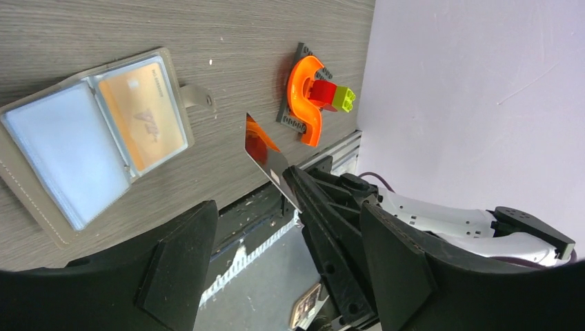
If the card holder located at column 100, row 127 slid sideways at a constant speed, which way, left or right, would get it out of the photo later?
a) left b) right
b) right
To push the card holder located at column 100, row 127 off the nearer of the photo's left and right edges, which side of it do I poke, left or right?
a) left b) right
b) right
